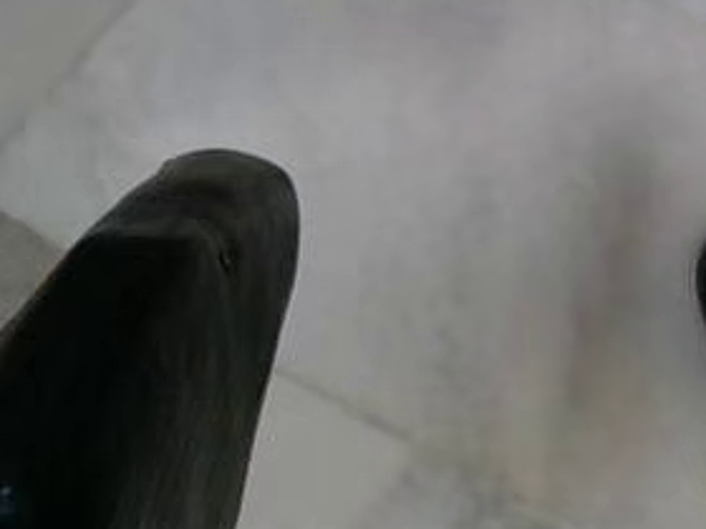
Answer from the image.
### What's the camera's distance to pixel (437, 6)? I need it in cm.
It's roughly 62.6cm from the lens.

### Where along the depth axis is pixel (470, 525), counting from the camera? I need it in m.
That's 0.669m.

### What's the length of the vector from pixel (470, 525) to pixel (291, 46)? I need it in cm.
Roughly 32.3cm in a straight line.

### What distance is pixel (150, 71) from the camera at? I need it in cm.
68.0cm.

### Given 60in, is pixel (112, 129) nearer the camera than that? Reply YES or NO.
YES

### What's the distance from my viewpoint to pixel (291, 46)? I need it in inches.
About 25.7in.

